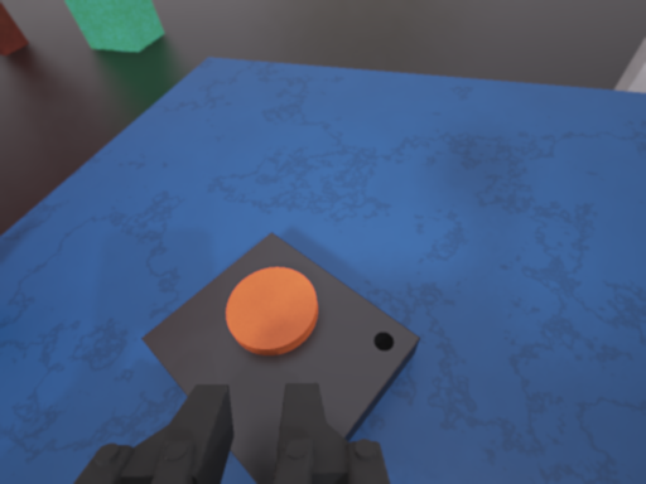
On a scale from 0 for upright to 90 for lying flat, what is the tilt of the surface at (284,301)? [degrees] around 90°
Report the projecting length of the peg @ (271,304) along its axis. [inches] around 0.3 in
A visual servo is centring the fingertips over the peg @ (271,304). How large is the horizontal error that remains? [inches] around 2.0 in
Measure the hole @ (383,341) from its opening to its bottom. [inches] around 0.6 in
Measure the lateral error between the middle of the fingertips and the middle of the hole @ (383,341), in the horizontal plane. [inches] around 2.2 in
